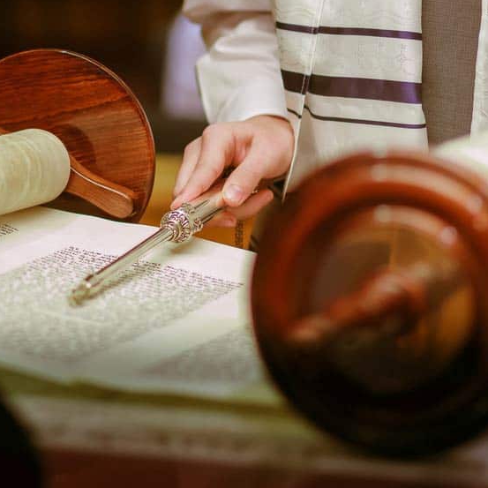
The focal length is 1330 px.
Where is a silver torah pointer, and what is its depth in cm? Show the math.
Pixel: (167, 233)
Edge pixels: (70, 300), (220, 196)
Size in the image = sqrt((220 - 70)**2 + (300 - 196)**2) = 183 px
Physical size ~ 17.9 cm
Distance = focal length * physical size / size in the image = 1330 * 17.9 / 183 = 130.1 cm
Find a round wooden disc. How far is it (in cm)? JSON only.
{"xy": [71, 115], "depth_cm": 140.2}
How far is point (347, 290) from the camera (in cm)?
91.9
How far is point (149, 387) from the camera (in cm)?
98.4
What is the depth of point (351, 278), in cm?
92.0
